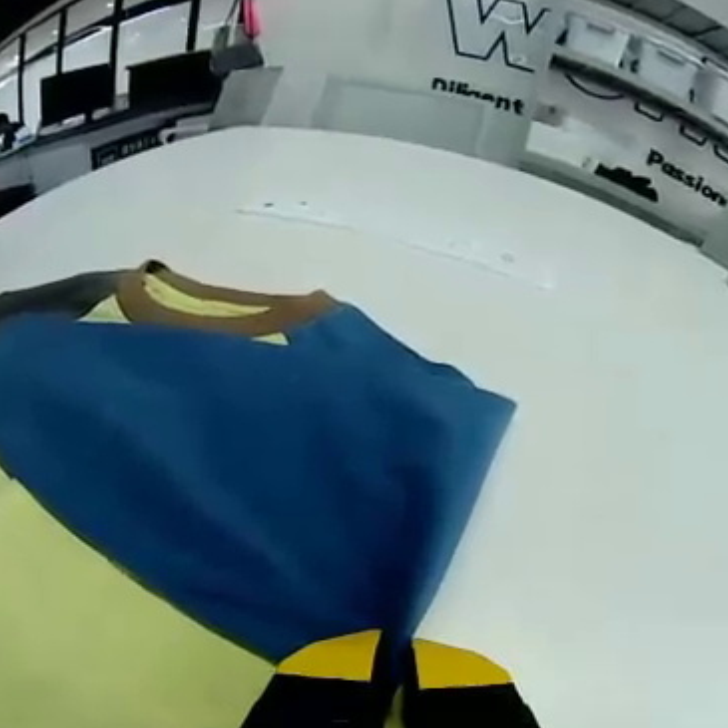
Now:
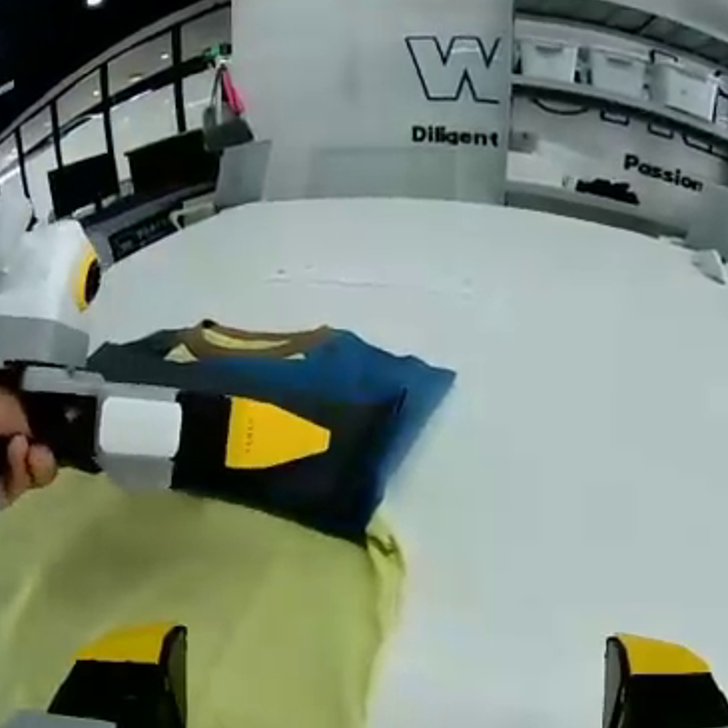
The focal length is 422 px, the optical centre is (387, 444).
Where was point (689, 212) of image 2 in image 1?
[706, 221]
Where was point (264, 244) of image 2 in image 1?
[253, 170]
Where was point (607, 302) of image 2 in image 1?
[664, 319]
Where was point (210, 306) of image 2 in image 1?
[169, 245]
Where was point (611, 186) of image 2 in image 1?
[631, 178]
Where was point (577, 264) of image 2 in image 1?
[623, 261]
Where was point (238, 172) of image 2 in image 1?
[241, 95]
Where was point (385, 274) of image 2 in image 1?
[404, 229]
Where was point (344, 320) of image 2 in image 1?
[346, 287]
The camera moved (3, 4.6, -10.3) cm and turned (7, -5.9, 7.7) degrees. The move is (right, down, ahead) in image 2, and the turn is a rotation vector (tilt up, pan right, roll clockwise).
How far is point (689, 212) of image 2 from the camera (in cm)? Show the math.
In image 1: (706, 221)
Lens distortion: too large to triangulate
Estimated depth ≈ 179.9 cm
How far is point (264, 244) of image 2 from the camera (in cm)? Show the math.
In image 1: (253, 170)
Lens distortion: too large to triangulate
Estimated depth ≈ 61.4 cm
